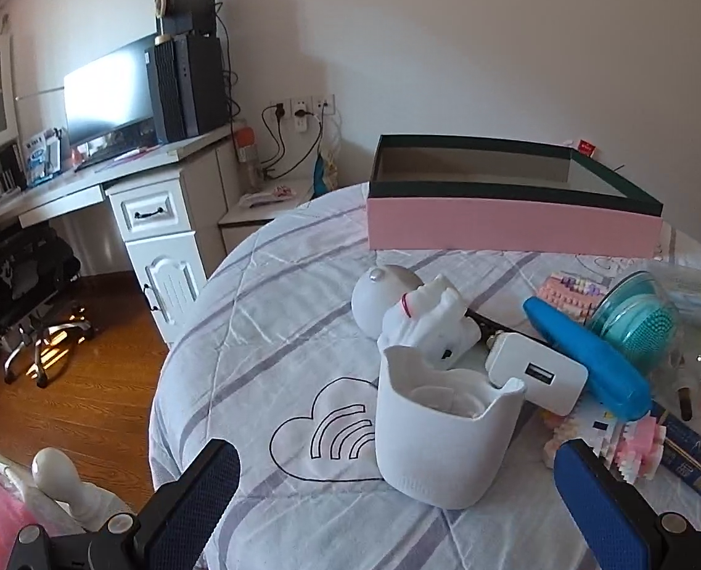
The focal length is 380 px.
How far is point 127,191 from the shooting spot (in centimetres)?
102.2

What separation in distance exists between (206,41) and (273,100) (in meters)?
0.386

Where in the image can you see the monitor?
(107, 90)

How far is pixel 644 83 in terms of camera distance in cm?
111.4

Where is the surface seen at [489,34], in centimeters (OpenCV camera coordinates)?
(49.1, -98.9, 116.1)

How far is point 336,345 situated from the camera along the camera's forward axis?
217 mm

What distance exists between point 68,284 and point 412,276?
1.821 meters

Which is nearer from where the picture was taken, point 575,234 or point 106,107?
point 575,234

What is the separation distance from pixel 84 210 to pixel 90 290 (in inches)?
19.20

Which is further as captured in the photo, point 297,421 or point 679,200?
point 679,200

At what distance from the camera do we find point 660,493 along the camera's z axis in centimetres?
10.6

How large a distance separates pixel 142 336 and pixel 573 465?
1711mm

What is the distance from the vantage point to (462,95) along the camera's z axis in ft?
4.283

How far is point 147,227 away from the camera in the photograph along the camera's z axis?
1093 mm

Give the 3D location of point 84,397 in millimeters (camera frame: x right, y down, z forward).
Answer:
(-1069, 395, 1186)

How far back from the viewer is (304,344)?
0.220 metres

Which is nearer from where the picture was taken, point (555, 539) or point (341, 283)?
point (555, 539)

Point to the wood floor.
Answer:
[58, 353]

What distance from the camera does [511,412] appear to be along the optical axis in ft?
0.372
